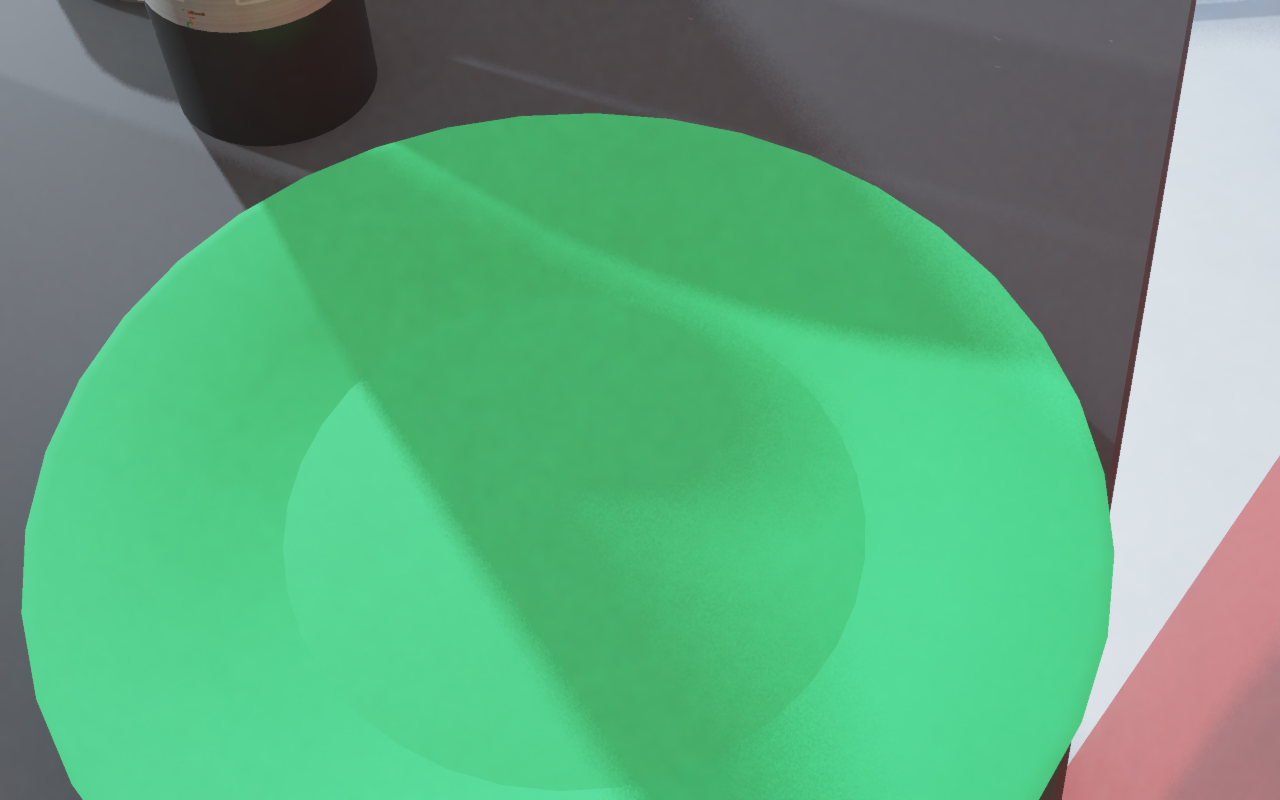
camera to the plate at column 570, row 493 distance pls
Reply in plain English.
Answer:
The depth is 304mm.
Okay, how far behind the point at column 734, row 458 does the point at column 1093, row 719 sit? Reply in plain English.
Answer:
The point at column 1093, row 719 sits 609mm further back.
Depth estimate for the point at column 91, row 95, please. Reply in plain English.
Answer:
Somewhere near 395mm.
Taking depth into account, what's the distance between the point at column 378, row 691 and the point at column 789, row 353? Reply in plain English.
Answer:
Best guess: 130mm.
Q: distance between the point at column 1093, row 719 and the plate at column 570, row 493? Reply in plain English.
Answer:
About 729mm.
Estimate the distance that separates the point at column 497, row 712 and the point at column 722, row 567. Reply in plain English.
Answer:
It comes to 59mm.
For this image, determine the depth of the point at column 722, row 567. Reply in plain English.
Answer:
Approximately 292mm.
